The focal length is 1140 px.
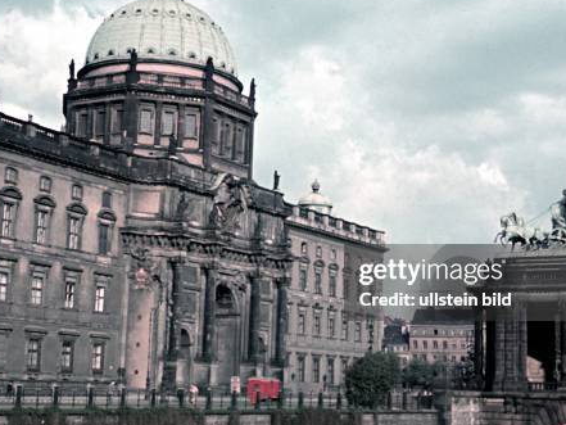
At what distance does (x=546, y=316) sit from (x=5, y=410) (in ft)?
123

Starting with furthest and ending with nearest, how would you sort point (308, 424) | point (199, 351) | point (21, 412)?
1. point (199, 351)
2. point (308, 424)
3. point (21, 412)

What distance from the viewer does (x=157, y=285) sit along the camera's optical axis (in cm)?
7738

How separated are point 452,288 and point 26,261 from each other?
29055 mm

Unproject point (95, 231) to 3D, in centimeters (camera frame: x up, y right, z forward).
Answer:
(-125, -1216, 7399)

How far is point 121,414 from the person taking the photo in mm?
52381

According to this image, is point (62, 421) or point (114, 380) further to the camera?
point (114, 380)

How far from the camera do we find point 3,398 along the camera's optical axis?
60.0 metres

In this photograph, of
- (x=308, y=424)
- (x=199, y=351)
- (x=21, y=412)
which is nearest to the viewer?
(x=21, y=412)

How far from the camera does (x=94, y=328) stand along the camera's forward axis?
7332 centimetres

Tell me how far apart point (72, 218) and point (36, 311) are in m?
6.64

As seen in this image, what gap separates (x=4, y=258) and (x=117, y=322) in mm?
11408

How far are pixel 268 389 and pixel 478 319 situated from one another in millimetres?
14716

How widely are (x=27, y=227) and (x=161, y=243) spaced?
11.4 m

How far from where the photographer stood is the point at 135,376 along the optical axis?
248 ft

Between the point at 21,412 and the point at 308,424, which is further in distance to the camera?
the point at 308,424

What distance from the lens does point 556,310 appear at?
71.4 metres

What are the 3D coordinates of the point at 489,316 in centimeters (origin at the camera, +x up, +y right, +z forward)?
(-669, 1329, 7365)

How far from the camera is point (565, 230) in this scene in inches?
2891

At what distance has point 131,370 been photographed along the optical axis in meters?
75.8

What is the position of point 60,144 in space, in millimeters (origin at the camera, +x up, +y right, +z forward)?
(4280, -13973, 71646)

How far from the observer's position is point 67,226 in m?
71.3

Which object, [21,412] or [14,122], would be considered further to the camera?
[14,122]
